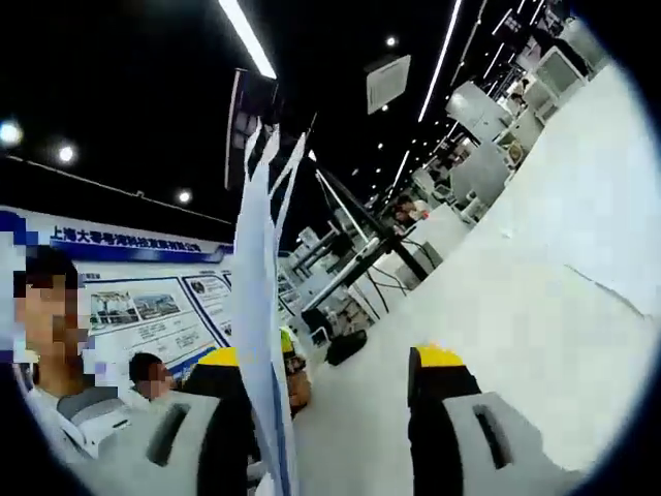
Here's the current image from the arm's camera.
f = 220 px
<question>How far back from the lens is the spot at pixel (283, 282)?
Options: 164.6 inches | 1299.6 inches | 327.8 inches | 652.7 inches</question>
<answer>164.6 inches</answer>
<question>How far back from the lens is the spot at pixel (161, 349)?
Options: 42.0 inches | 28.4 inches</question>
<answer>42.0 inches</answer>
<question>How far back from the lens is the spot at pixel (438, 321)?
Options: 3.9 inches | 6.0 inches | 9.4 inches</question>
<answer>9.4 inches</answer>
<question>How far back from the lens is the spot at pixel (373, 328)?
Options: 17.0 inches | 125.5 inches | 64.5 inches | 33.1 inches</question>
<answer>17.0 inches</answer>
